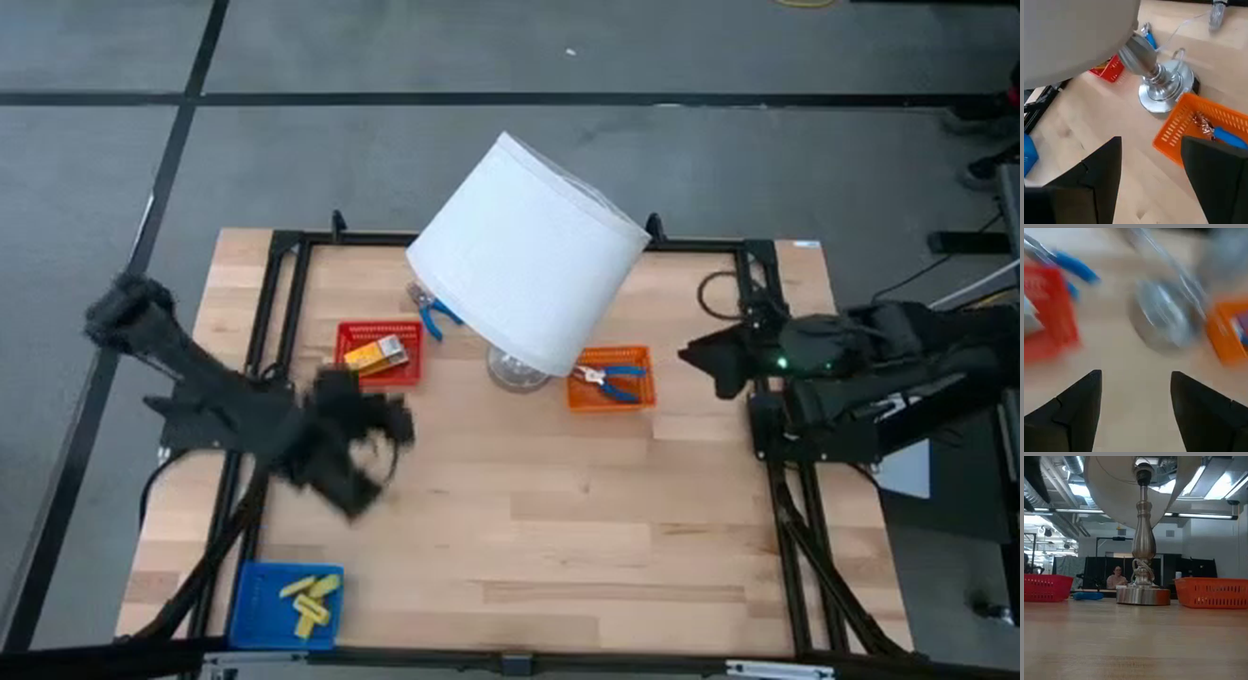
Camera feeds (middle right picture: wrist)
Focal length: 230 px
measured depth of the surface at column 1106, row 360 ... 309 mm.
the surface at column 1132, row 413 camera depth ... 292 mm.
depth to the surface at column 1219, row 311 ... 393 mm.
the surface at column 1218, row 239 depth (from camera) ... 270 mm.
